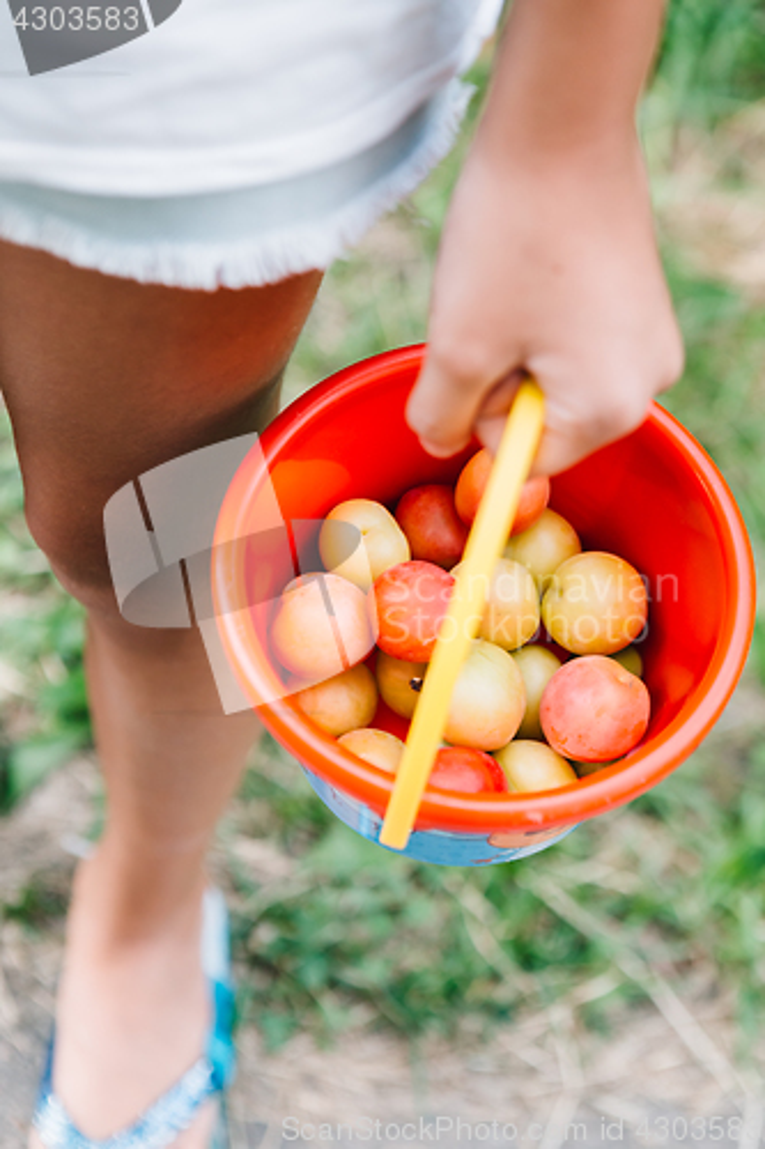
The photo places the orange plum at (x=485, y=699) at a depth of 48.7 centimetres.
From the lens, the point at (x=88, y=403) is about 44.3 centimetres away.
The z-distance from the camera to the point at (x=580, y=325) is 37.3 centimetres.
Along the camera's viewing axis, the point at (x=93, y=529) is 48.6 centimetres out.
